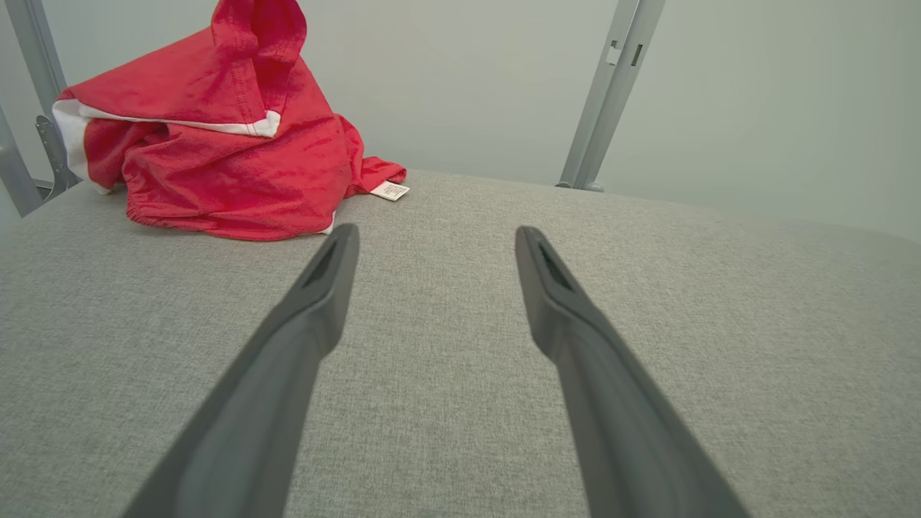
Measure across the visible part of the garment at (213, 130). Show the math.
Real span: about 18.0 cm
Endpoints: (161, 48), (283, 238)
Span in pixels = sqrt((283 - 161)^2 + (238 - 48)^2) = 226 px
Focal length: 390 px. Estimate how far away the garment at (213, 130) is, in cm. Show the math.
Distance from the camera = focal length * real span / span in pixels = 390 * 18.0 / 226 = 31.1 cm
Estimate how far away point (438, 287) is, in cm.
28.1
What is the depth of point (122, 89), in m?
0.283
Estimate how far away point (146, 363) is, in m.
0.210
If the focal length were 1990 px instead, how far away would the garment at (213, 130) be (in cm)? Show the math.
Distance from the camera = focal length * real span / span in pixels = 1990 * 18.0 / 226 = 158.5 cm
